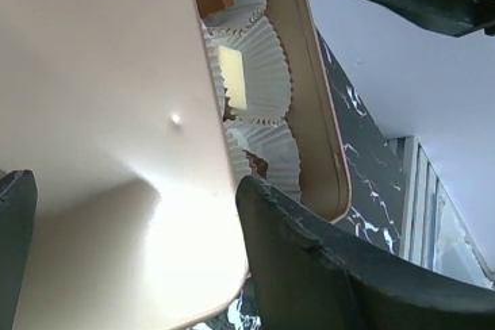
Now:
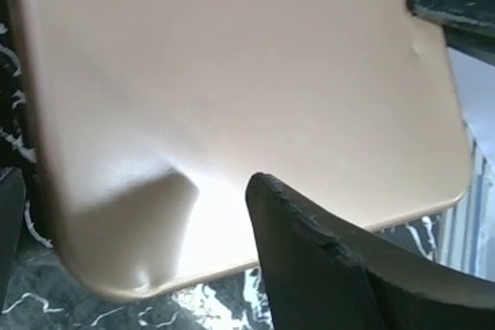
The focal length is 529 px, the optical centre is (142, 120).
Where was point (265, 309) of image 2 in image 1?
[247, 329]
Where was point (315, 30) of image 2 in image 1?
moved
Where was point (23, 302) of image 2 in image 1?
out of view
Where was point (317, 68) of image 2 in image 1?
moved
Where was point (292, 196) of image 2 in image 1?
on the gripper
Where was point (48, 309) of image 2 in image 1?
out of view
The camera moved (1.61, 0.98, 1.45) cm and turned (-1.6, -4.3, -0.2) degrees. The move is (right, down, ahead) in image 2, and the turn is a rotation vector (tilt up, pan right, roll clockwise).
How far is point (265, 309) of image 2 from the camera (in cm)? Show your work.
Same point in image 1: (247, 329)
Lens distortion: small
Corrected for the turn = (247, 329) rotated by (1.6, 4.3, 0.2) degrees = (287, 316)
Shift in x = 287 − 265 = 22 px
Pixels from centre = 287 − 142 = 145 px
Depth = (focal length × move right − pixels from centre × move ahead) / shift = (529 × 1.61 − 145 × 1.45) / 22 = (851.69 − 210.25) / 22 = 641.44 / 22 = 29.2 cm
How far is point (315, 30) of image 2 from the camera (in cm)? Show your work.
Same point in image 1: it moved, so can't triangulate
Estimated depth ≈ 20.0 cm
